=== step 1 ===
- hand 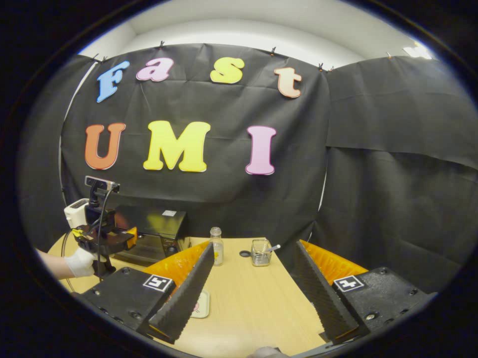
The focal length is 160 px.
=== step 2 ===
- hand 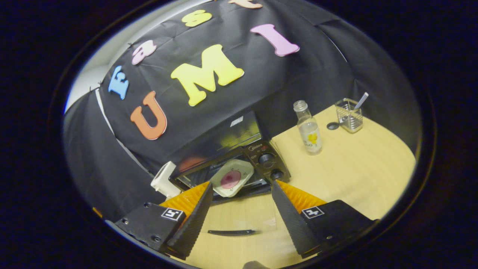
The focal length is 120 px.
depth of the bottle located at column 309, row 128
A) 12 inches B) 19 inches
A) 12 inches
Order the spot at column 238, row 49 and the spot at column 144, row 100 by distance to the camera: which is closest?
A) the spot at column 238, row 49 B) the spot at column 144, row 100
A) the spot at column 238, row 49
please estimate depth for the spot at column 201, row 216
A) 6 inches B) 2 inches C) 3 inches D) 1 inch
C) 3 inches
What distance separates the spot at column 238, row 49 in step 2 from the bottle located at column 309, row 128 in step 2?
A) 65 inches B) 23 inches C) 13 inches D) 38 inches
B) 23 inches
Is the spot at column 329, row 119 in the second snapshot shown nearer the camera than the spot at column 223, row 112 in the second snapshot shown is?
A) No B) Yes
B) Yes
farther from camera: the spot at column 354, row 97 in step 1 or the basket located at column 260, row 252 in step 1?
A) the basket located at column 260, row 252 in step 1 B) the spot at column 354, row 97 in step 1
B) the spot at column 354, row 97 in step 1
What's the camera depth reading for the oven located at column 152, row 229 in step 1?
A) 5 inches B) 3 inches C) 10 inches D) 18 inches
D) 18 inches
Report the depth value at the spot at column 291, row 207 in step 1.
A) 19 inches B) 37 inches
B) 37 inches
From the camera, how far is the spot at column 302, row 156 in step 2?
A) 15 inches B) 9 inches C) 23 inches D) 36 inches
A) 15 inches
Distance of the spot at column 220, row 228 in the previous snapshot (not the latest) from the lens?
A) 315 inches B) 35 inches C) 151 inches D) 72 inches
B) 35 inches
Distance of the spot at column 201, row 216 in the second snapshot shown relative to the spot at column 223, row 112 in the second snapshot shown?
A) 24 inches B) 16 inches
A) 24 inches
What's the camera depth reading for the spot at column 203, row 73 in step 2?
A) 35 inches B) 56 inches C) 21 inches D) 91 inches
C) 21 inches
